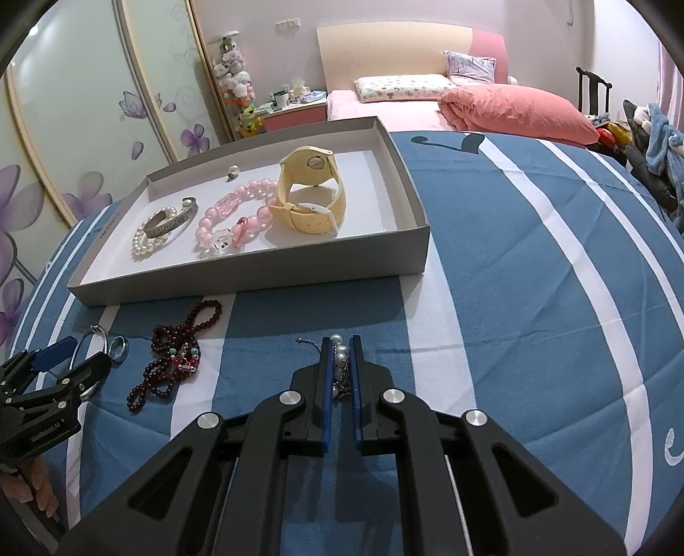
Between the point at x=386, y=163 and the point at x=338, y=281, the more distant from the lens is the point at x=386, y=163.
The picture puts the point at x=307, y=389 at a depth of 86 millimeters.
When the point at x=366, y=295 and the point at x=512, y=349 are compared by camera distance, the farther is the point at x=366, y=295.
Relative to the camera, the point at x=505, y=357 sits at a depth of 112 millimeters.
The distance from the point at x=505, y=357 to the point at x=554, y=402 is 39 millimeters.
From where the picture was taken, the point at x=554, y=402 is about 90 millimeters away.
